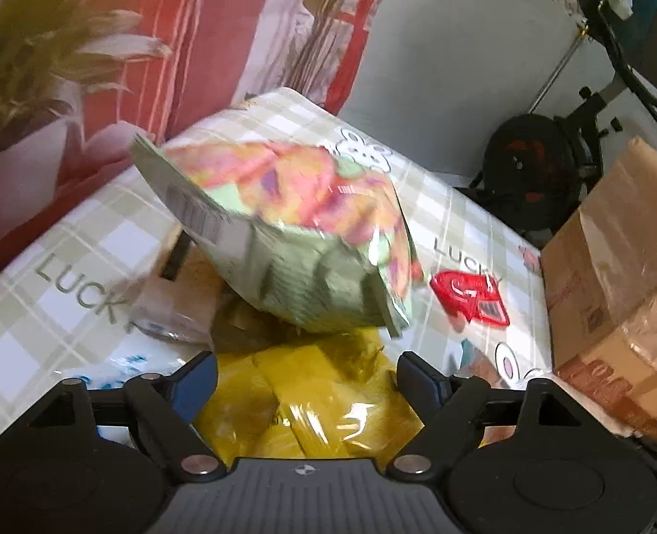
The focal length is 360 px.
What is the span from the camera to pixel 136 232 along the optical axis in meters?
0.236

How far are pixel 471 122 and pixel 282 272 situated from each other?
1.505m

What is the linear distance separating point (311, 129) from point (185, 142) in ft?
0.520

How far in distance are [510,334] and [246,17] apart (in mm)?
438

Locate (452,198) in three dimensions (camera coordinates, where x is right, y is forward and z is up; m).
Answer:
(0.158, 0.437, 0.087)

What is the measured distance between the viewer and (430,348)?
267 mm

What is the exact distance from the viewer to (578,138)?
102.5 cm

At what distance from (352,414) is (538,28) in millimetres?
1601

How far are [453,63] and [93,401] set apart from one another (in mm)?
1379

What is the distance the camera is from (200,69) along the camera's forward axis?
332 millimetres

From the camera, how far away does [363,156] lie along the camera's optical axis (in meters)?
0.416

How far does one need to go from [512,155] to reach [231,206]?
4.789ft

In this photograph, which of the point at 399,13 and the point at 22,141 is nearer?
the point at 22,141

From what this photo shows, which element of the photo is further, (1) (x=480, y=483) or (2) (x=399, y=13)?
(2) (x=399, y=13)

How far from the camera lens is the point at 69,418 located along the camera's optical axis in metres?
0.071

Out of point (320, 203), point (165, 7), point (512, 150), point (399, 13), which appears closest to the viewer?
point (320, 203)

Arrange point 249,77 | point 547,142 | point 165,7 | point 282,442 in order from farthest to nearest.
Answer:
point 547,142 → point 249,77 → point 165,7 → point 282,442

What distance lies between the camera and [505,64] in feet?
3.795

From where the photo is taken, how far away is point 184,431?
0.068 meters

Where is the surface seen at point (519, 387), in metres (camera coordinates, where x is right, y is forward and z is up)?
(0.170, 0.276, -0.105)

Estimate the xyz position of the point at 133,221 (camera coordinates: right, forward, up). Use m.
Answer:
(-0.145, 0.241, 0.034)

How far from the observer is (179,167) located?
146mm

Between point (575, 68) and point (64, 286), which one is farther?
point (575, 68)
